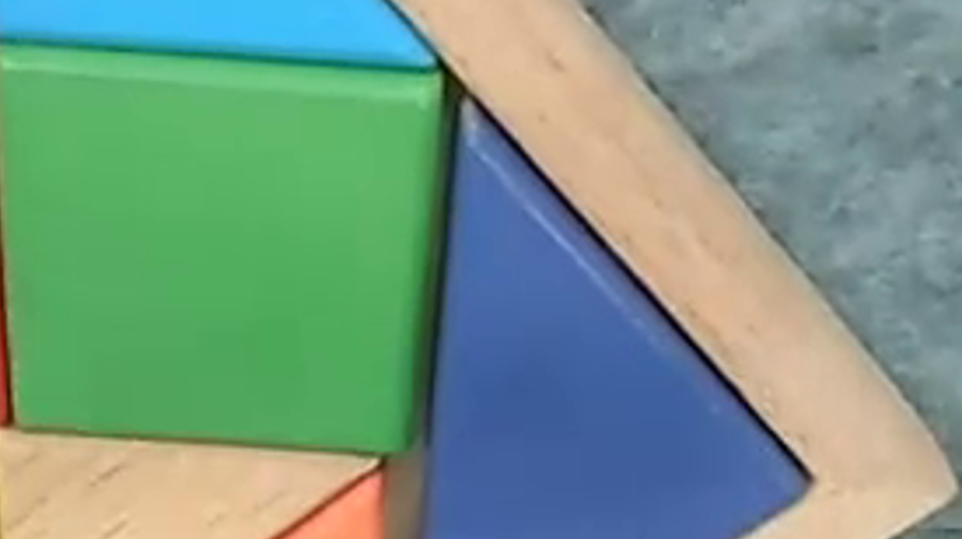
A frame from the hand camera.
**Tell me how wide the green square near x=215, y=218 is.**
36 millimetres.

